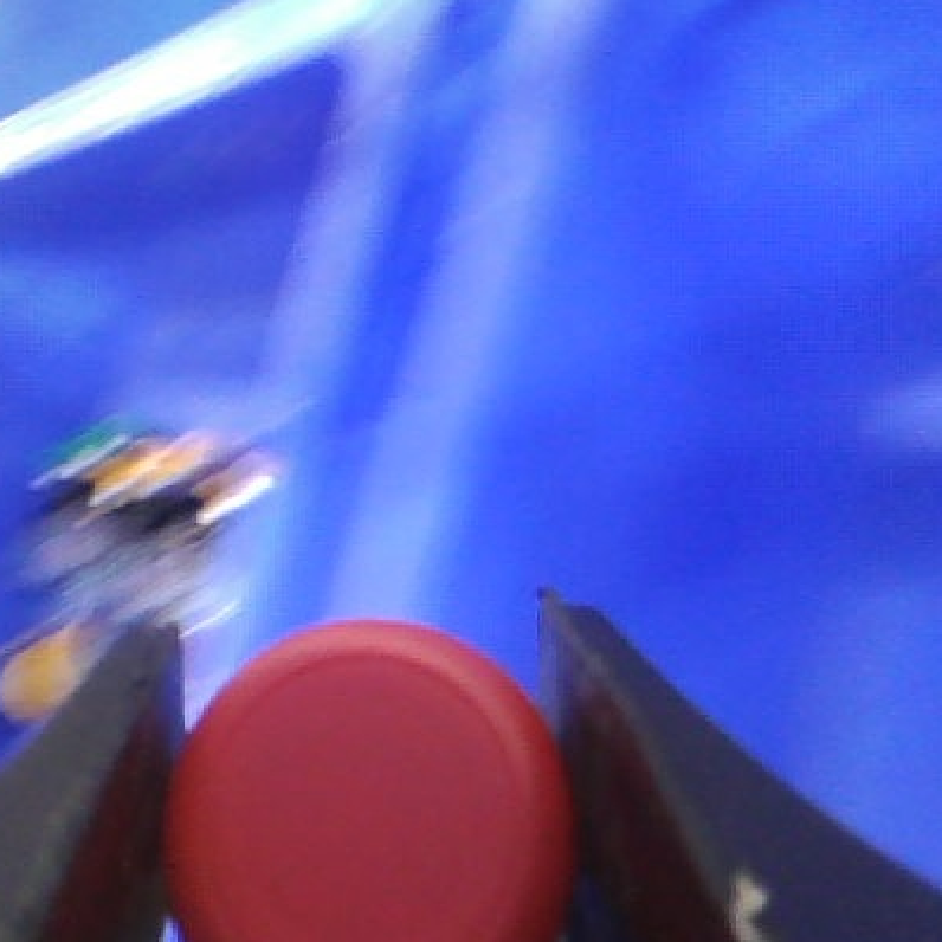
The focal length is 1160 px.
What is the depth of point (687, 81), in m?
0.248
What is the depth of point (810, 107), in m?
0.264
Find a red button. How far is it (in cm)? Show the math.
Position in the image: (370, 813)
Endpoints: (171, 799), (569, 799)
Size in the image = 569 - 171 = 398 px
True size ≈ 3.4 cm
Depth = focal length * true size / size in the image = 1160 * 3.4 / 398 = 9.9 cm
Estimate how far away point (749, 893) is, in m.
0.068
